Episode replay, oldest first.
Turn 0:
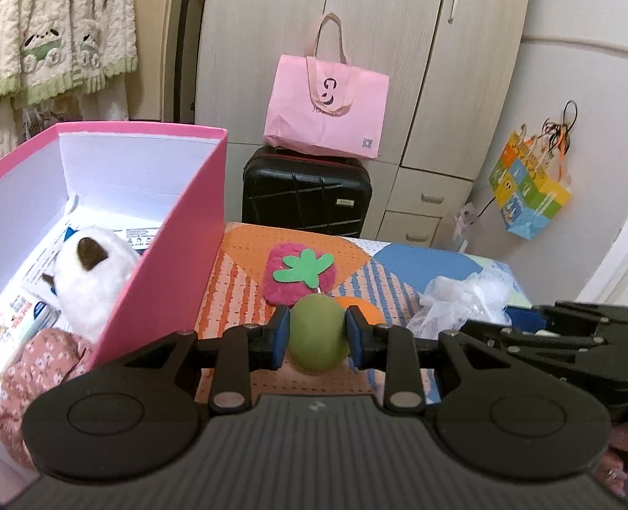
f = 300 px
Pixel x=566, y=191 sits 22 inches from the camera.
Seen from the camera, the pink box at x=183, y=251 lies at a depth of 6 inches.
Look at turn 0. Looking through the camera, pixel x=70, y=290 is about 5 inches away.
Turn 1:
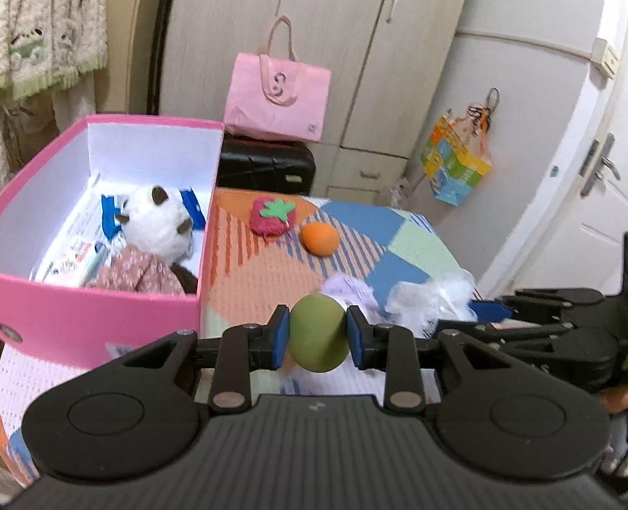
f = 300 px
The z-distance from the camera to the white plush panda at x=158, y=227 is 10 inches.
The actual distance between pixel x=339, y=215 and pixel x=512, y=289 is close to 31 inches.
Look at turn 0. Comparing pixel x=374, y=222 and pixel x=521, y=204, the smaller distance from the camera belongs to pixel x=521, y=204.
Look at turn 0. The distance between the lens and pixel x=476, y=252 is 41 inches.
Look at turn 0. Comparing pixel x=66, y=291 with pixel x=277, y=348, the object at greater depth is pixel x=66, y=291.
